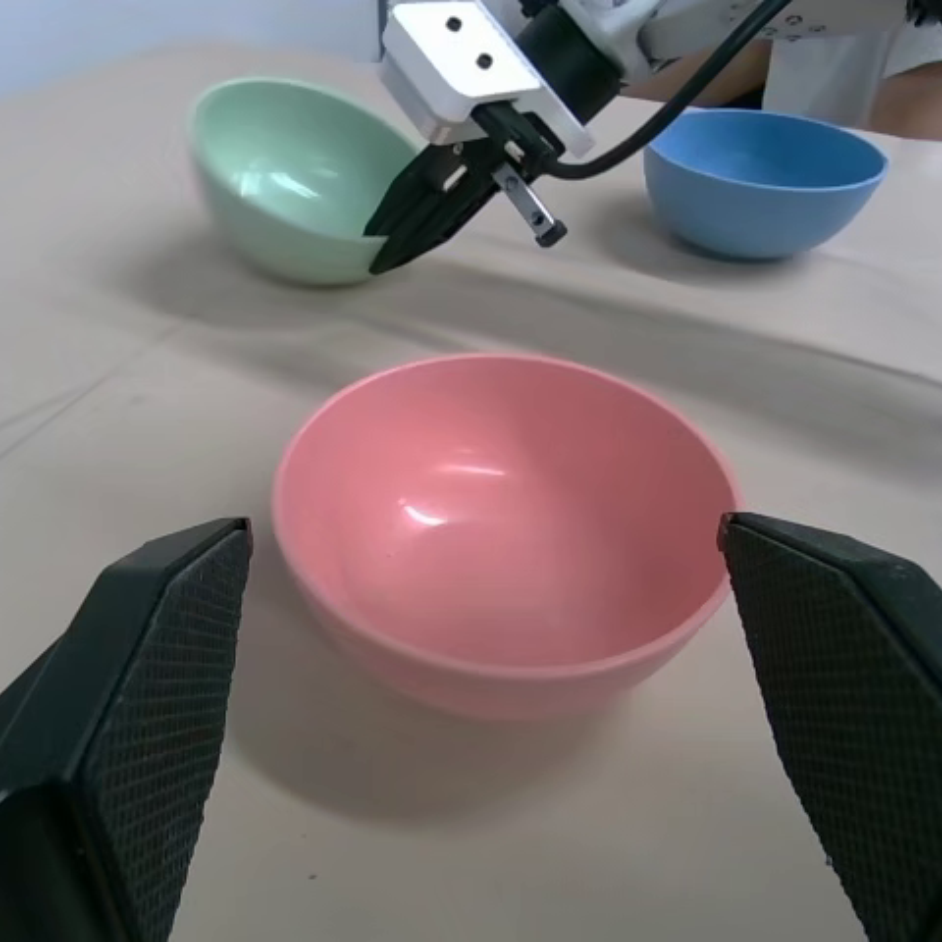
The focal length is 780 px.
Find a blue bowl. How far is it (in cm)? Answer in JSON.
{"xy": [754, 156], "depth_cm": 48.9}
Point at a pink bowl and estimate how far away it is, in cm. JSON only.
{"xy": [497, 519], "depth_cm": 27.8}
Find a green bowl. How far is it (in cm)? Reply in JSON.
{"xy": [295, 161], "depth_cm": 42.9}
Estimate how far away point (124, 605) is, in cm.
7.2
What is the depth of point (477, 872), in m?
0.192
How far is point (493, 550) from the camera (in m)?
0.269
